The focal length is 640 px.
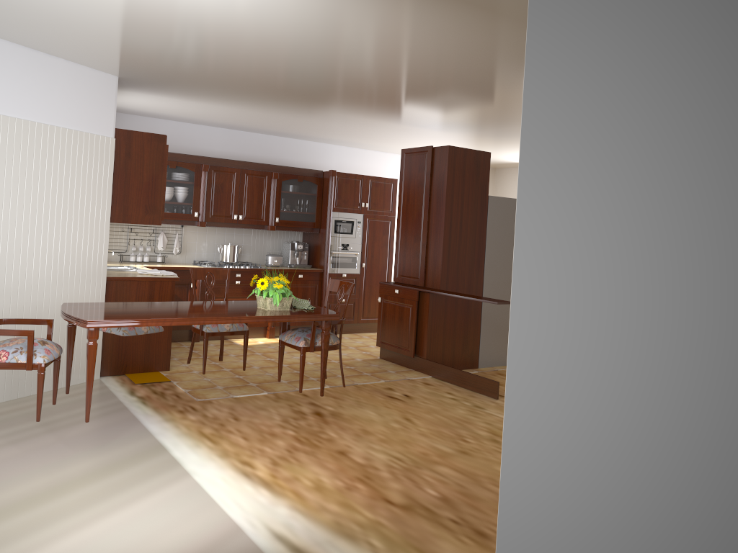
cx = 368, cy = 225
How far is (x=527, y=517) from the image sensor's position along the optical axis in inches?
62.5

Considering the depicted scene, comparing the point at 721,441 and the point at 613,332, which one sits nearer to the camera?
the point at 613,332

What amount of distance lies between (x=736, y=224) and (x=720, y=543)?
107cm

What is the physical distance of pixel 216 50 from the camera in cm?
418

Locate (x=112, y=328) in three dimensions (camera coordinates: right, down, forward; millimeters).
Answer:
(-1760, 709, 4376)

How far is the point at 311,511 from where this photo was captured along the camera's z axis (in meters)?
2.97

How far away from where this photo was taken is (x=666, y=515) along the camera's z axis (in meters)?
1.94

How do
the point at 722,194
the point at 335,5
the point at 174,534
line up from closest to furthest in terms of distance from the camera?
the point at 722,194
the point at 174,534
the point at 335,5

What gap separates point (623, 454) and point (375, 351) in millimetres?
5310

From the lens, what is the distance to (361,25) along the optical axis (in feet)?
11.5

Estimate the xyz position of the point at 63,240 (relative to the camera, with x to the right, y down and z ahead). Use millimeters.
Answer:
(-2279, 109, 4758)

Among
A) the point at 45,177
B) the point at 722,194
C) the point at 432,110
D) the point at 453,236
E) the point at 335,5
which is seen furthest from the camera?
the point at 453,236

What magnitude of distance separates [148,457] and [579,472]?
262 centimetres

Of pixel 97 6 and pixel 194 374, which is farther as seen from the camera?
pixel 194 374

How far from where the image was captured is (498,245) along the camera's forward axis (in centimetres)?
654

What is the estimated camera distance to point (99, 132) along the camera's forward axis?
5.02 m

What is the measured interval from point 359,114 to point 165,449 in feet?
11.9

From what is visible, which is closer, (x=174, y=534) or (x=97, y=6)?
(x=174, y=534)

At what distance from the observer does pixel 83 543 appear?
2.56 m

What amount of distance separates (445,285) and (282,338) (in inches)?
84.1

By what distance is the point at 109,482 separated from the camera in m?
3.16

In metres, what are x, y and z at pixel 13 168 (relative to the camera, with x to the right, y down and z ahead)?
(-2.43, -0.39, 4.35)

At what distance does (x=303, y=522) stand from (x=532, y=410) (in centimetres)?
170
